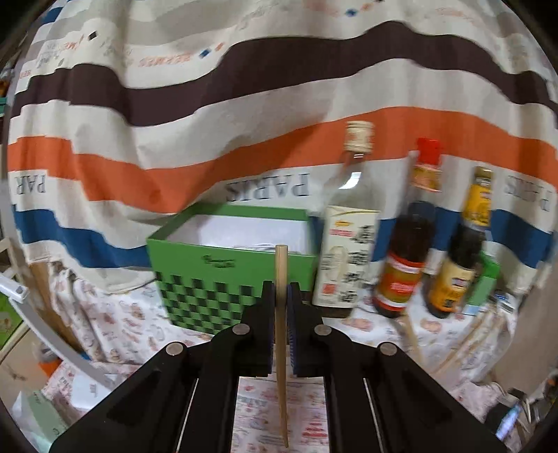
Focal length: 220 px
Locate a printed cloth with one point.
column 115, row 324
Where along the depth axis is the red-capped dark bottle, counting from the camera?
9.5 inches.
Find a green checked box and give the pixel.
column 209, row 278
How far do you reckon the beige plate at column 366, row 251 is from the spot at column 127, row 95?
I don't see a beige plate.
